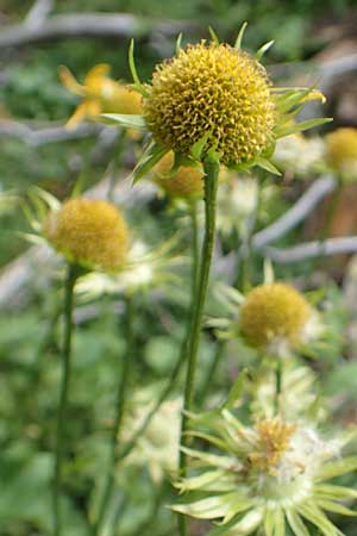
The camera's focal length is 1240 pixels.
Give the depth of the spot at pixel (x=271, y=123) relative to the camera.
(a) 15.5 in (b) 9.8 in
-> (b) 9.8 in
What's the z-distance of the small yellow bud at pixel (x=89, y=234) from the camera?
(a) 11.8 in (b) 18.6 in (c) 7.5 in
-> (a) 11.8 in
Which object lies further away from the lens, the green leaf at pixel (x=207, y=506) or the bare branch at pixel (x=295, y=212)?
(a) the green leaf (b) the bare branch
-> (b) the bare branch
